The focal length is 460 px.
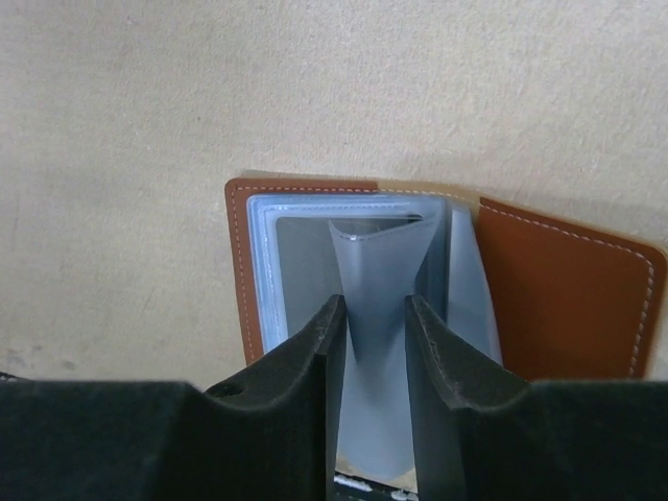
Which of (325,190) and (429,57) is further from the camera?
(325,190)

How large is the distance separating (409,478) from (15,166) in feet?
0.735

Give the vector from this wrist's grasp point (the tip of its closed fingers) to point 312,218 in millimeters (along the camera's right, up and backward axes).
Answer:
(-21, 29, -14)

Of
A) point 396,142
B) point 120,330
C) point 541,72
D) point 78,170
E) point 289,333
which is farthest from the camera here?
point 120,330

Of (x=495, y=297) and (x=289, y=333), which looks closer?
(x=495, y=297)

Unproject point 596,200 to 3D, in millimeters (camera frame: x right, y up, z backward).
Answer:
(86, 16, -140)

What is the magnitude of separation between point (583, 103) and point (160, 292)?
0.185m

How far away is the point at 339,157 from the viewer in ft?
0.536

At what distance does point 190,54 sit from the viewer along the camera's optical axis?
16.8 centimetres

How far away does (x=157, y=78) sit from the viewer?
176 millimetres

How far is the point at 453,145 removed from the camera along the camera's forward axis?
149mm

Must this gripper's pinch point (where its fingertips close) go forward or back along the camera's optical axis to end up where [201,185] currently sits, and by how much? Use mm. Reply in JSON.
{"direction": "forward", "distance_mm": 37}

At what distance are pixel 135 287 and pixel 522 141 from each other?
17.6 cm

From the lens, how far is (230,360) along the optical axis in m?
0.213

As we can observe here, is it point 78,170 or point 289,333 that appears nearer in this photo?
point 289,333

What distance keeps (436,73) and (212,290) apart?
127 mm

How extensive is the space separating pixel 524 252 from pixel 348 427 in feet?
0.280

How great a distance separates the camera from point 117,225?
20.6cm

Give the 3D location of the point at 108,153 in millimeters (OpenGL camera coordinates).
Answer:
(-91, 39, -194)

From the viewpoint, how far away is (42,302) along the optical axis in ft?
0.780

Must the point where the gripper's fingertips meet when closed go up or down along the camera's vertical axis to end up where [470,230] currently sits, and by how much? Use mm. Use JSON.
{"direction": "up", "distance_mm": 25}

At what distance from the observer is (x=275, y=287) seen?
0.575 feet

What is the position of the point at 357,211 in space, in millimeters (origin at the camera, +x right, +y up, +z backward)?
(8, 13, -156)

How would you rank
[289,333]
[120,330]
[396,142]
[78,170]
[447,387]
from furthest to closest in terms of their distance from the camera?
[120,330] > [78,170] > [289,333] > [396,142] > [447,387]

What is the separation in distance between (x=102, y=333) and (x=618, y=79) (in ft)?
0.792

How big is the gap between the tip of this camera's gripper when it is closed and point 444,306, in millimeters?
26

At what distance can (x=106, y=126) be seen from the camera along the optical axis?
0.624ft
